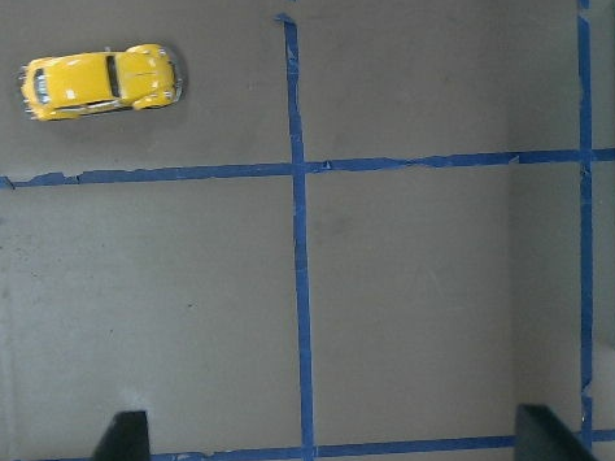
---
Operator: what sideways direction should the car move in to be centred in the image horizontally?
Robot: right
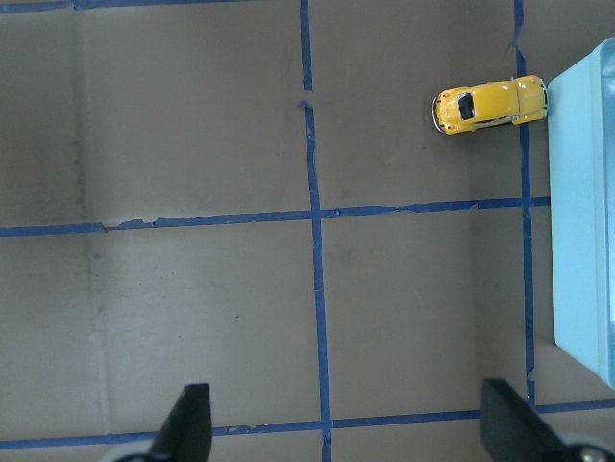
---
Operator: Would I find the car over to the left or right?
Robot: right
